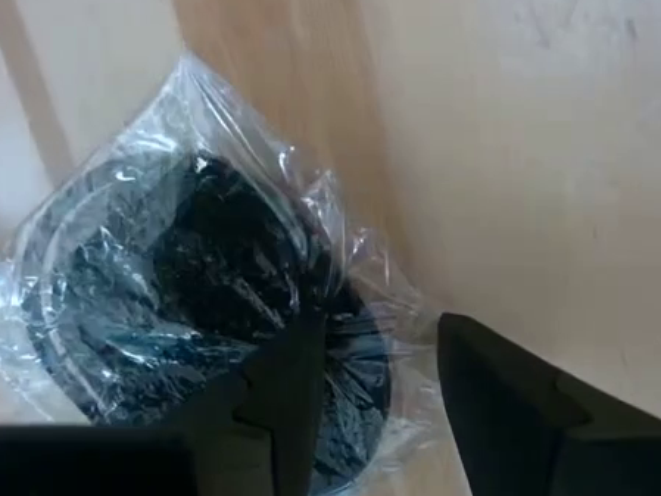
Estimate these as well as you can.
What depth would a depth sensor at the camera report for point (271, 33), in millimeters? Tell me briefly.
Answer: Approximately 95 mm.
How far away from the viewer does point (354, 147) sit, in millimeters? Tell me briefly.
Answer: About 98 mm.
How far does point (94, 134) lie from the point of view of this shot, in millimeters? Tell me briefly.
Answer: Close to 106 mm.
